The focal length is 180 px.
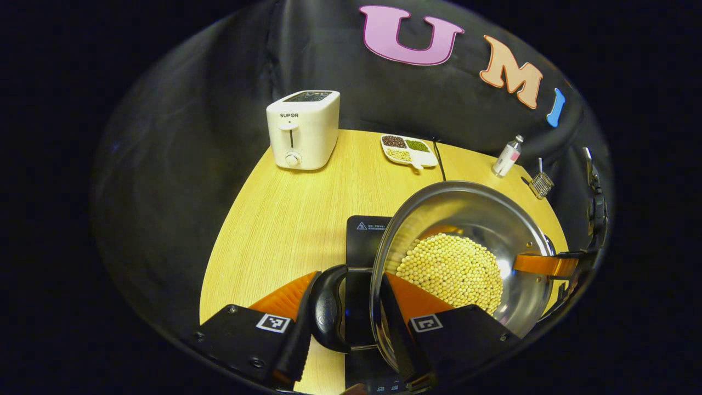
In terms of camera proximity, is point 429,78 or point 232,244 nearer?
point 232,244

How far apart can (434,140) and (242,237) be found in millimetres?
676

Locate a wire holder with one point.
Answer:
(541, 184)

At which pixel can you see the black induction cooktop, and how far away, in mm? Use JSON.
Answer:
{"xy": [364, 230], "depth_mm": 237}

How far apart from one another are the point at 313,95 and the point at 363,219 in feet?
1.19

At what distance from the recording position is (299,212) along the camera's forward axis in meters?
0.31

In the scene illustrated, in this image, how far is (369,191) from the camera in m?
0.36

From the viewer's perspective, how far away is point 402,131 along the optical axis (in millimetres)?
566

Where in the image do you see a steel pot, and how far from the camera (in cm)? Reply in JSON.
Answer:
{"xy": [471, 214], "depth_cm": 19.6}

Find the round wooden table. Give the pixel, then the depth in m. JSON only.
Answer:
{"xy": [285, 219], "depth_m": 0.295}

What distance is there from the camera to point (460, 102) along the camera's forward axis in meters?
0.42

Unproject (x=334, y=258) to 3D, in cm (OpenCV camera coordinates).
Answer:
(-2.5, 9.6, 25.5)

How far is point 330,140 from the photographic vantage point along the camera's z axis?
1.244 ft

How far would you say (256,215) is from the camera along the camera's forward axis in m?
0.29

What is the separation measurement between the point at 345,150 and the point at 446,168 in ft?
0.97

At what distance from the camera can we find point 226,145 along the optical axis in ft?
1.28

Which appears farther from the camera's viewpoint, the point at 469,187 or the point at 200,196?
the point at 200,196

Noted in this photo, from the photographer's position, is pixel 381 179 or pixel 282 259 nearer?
pixel 282 259

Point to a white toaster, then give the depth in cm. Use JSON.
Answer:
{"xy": [301, 129], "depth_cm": 29.5}

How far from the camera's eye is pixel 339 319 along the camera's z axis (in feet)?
0.29

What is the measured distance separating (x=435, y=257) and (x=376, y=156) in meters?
0.34

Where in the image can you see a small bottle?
(507, 156)

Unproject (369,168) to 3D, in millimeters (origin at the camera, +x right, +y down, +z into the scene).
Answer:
(44, -93, 412)
